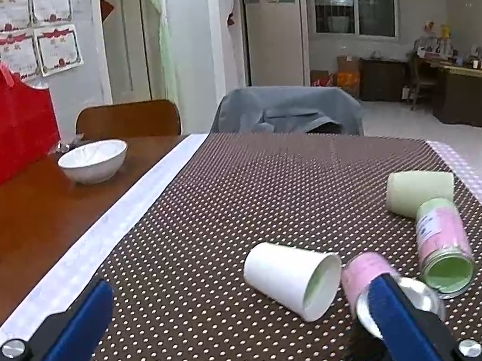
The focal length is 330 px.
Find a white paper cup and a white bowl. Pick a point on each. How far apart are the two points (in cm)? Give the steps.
White paper cup: pixel (303, 280), depth ≈ 29.2 cm
White bowl: pixel (75, 165), depth ≈ 70.7 cm
Offset in the image plane ≈ 46.8 cm
Depth offset = 70.7 - 29.2 = 41.5 cm
Distance = sqrt(offset in the image plane^2 + depth offset^2) = sqrt(46.8^2 + 41.5^2) = 62.5 cm
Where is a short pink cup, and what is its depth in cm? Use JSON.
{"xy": [365, 265], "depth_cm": 30.9}
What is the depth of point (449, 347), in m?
0.066
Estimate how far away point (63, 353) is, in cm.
7.1
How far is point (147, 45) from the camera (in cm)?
226.9
